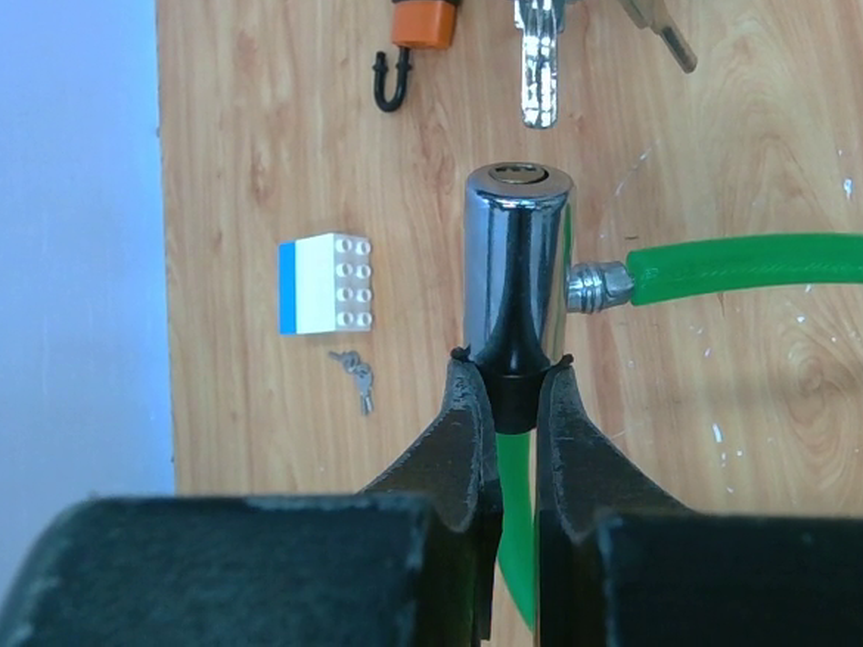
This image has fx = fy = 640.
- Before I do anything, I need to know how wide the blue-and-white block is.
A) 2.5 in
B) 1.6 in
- A)
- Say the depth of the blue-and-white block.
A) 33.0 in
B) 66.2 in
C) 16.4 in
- C)
